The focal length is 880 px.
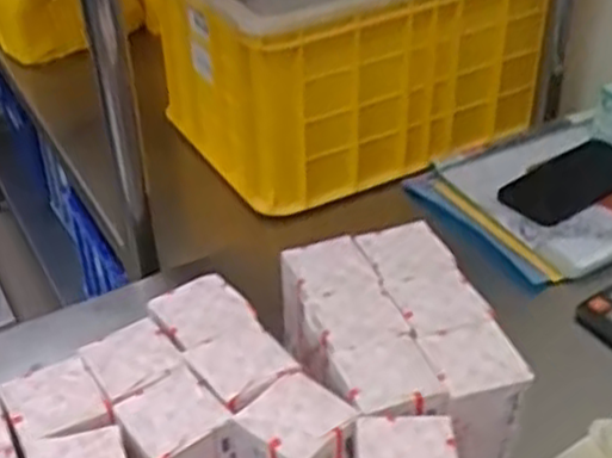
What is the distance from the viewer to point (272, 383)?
0.638 metres

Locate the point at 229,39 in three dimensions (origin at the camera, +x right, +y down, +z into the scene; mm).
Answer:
(-95, -234, 1092)

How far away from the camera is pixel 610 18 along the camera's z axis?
120.8 centimetres

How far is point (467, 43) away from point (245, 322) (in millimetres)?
630

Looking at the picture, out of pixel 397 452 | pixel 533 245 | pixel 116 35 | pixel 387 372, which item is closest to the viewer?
pixel 397 452

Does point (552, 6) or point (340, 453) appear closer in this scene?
point (340, 453)

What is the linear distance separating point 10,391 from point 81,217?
110.0cm

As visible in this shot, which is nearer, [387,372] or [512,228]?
[387,372]

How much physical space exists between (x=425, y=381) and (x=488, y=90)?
0.694 metres

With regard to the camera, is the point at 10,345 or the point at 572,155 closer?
the point at 10,345

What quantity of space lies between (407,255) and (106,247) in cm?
111.2

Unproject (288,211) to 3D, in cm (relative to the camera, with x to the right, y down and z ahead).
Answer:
(-2.4, -2.2, 115.2)

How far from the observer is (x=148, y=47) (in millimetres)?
1463

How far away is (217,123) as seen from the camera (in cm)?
126.2

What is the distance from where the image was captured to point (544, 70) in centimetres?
124.7

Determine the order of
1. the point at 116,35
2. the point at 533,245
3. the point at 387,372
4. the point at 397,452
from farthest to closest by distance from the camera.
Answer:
the point at 533,245 > the point at 116,35 > the point at 387,372 > the point at 397,452

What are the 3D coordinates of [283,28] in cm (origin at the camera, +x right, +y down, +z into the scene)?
(-2.6, -22.6, 100.0)

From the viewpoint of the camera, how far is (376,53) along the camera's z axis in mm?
1088

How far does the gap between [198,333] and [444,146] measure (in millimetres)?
662

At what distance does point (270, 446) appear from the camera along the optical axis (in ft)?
1.953

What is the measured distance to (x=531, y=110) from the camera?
1.291 metres

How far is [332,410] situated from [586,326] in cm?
35.3

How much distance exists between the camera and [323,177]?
3.809ft
